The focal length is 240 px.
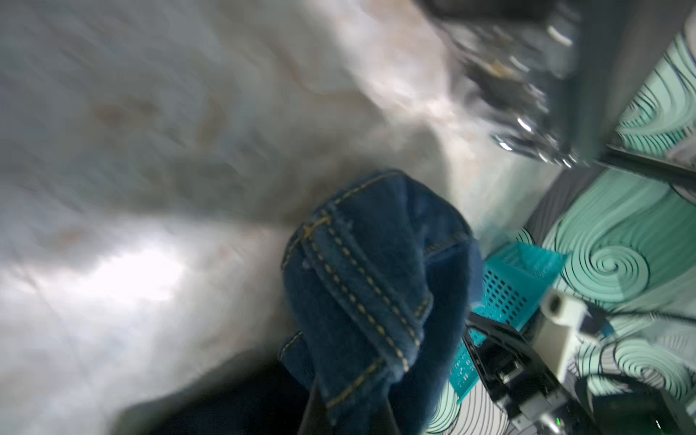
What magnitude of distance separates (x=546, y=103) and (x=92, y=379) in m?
0.188

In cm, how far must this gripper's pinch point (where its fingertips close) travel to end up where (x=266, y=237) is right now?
5.3

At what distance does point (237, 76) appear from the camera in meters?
0.064

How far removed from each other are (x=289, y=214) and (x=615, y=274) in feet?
2.579

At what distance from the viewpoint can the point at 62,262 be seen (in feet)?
0.198

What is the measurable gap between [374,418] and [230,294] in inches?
2.65

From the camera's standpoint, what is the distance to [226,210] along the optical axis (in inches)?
3.13

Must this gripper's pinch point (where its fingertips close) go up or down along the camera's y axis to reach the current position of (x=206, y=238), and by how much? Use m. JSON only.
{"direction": "up", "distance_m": 0.045}

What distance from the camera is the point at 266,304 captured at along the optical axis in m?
0.114

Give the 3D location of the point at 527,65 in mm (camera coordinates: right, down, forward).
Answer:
(62, -49, 83)

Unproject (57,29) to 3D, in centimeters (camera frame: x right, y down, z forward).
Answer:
(-5.2, -3.2, 4.4)

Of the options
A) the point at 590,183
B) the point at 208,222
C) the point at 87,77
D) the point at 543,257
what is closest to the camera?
the point at 87,77

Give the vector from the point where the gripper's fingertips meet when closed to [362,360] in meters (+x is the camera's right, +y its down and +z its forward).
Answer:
(0.005, -0.015, -0.030)

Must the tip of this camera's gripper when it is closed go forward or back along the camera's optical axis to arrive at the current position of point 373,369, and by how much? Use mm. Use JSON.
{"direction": "back", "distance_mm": 31}

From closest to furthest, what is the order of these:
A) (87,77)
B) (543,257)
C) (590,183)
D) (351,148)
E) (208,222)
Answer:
(87,77) < (208,222) < (351,148) < (543,257) < (590,183)

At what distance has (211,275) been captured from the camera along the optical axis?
0.288ft

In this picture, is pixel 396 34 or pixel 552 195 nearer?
pixel 396 34

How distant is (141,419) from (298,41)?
0.146 m

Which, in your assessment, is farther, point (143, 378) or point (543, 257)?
point (543, 257)

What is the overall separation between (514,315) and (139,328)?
0.535 m

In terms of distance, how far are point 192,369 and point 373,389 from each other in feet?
0.284

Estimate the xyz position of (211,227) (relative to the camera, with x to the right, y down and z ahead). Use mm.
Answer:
(-43, 2, 79)

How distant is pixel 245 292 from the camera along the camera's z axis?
0.335 ft

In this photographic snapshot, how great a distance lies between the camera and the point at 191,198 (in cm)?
7.1

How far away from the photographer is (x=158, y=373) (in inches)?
3.67

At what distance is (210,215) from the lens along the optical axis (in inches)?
3.03
